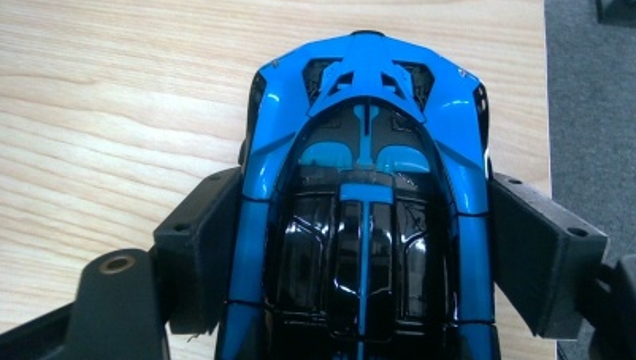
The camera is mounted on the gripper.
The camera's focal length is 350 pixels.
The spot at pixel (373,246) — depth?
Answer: I'd estimate 72 millimeters.
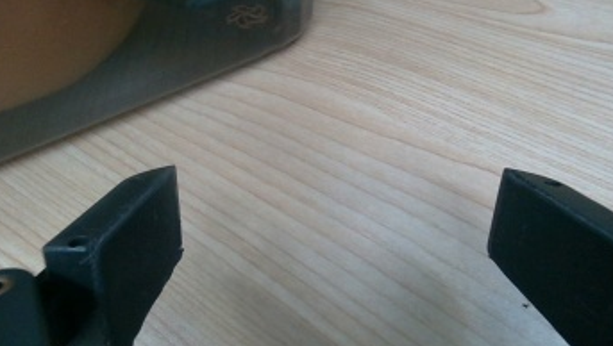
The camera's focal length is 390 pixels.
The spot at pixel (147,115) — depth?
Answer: I'd estimate 156 millimeters.
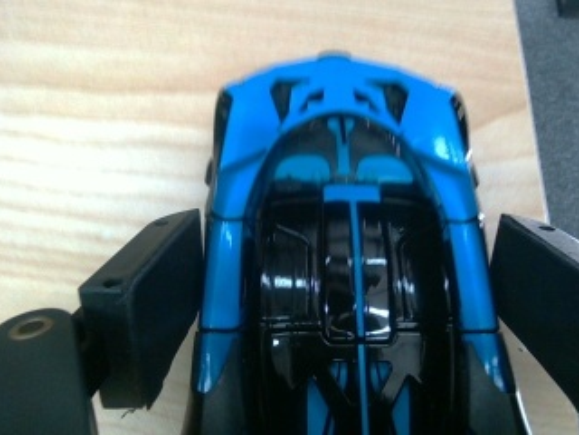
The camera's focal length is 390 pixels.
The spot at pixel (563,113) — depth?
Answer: I'd estimate 875 millimeters.
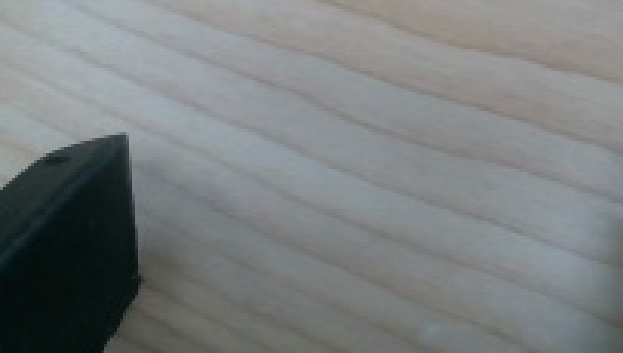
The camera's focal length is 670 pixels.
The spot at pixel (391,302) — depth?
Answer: I'd estimate 99 millimeters.
